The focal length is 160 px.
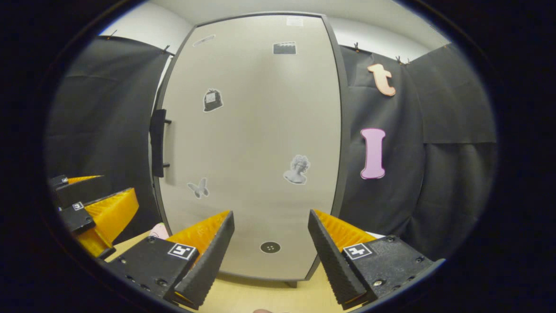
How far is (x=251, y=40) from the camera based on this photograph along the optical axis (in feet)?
0.719

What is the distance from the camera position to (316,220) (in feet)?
0.413

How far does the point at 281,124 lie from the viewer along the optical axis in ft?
0.758

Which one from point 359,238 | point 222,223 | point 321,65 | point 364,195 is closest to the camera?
point 359,238

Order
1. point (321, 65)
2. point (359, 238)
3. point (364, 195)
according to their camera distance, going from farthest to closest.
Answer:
point (364, 195) → point (321, 65) → point (359, 238)

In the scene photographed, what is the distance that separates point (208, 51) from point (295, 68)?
194 millimetres

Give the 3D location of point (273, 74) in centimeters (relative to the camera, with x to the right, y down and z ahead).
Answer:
(-0.7, -15.8, 22.4)

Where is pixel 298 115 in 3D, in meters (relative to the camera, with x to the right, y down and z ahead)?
(0.033, -0.072, 0.228)

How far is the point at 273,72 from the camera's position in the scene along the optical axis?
0.223 m

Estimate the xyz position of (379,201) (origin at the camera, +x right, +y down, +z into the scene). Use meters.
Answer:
(0.622, 0.311, 0.736)

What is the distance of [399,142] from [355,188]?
1.433 feet

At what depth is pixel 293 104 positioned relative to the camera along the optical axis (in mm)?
227

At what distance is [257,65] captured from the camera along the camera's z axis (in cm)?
22.3

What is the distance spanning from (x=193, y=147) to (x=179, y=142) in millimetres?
37

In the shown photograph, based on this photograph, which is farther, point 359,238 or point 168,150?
point 168,150

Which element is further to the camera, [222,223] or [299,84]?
[299,84]

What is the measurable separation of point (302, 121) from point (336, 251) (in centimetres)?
20.2

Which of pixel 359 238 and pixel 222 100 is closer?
pixel 359 238

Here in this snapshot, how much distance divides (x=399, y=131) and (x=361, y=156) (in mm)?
350

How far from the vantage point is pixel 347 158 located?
0.229m

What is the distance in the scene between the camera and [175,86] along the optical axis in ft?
0.755

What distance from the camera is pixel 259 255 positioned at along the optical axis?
25.8 centimetres

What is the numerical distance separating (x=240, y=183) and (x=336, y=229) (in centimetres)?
17.6
